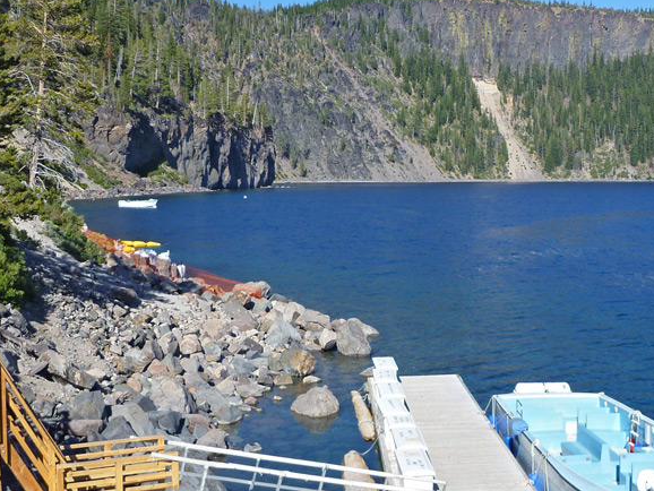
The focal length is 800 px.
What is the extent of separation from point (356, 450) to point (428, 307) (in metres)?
22.0

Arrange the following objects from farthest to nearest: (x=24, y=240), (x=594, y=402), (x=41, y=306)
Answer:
1. (x=24, y=240)
2. (x=41, y=306)
3. (x=594, y=402)

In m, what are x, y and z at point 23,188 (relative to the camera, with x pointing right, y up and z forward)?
(-10.04, 1.91, 26.95)

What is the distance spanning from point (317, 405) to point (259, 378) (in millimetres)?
3731

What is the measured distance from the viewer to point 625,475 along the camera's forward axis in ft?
61.8

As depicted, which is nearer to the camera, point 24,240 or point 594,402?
point 594,402

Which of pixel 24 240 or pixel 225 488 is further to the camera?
pixel 24 240

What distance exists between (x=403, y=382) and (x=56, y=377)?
10.5 metres

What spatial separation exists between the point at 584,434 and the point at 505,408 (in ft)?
7.31

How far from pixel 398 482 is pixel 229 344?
15.8m

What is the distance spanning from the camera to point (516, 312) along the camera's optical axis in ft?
145

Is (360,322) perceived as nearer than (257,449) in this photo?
No

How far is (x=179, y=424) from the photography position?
22.2m

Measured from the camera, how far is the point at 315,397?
27.1 meters

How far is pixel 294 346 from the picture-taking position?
33399 mm

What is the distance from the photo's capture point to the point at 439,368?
33148mm

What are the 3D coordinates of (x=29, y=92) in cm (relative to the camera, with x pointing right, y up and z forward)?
(-1264, 657, 3448)

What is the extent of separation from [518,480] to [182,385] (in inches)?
468

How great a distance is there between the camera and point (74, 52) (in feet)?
118

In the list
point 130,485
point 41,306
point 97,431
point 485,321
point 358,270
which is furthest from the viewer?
point 358,270

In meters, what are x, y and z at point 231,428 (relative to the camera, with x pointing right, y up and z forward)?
(-2.94, -5.67, 25.33)

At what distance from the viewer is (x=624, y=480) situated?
1869 centimetres

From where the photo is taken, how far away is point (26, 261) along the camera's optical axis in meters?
31.4
